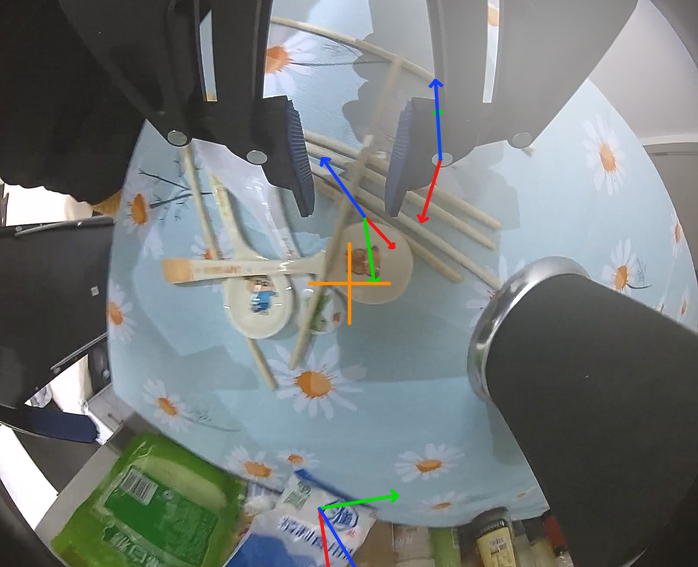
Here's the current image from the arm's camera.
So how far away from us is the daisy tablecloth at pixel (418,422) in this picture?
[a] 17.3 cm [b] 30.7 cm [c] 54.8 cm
a
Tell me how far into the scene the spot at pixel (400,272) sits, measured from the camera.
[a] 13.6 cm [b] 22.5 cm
a
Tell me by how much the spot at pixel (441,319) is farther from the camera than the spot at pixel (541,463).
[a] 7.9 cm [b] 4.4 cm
a
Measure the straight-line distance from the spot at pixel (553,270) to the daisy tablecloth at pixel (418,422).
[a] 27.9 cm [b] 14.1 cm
b
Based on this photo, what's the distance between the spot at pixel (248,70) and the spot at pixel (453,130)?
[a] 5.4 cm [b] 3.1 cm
a
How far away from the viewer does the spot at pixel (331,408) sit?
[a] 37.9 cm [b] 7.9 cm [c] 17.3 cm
c
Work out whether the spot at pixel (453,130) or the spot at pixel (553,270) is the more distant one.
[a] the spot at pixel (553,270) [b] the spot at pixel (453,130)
a
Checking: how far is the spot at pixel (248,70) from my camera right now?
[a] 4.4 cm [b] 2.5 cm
a
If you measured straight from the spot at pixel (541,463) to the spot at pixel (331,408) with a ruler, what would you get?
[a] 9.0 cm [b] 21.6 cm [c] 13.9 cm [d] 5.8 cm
c
